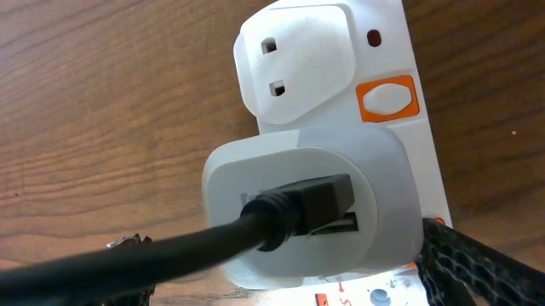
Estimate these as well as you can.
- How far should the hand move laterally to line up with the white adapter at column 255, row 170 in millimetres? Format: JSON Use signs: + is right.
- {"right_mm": -4}
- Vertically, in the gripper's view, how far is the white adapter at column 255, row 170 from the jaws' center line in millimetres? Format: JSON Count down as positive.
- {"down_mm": -31}
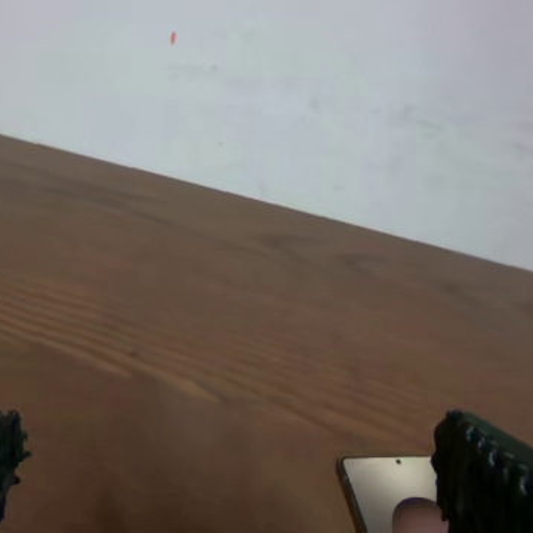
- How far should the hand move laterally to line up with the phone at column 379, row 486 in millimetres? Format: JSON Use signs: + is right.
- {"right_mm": 87}
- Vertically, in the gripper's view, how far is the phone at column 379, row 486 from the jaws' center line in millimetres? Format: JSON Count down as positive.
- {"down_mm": 165}
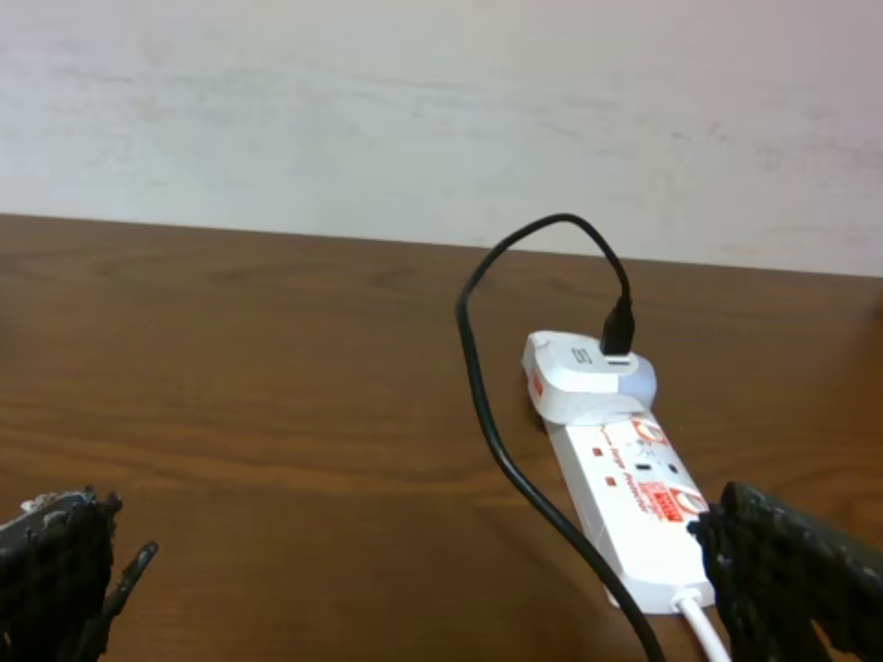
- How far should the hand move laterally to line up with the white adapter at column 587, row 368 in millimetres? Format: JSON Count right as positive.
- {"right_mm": 109}
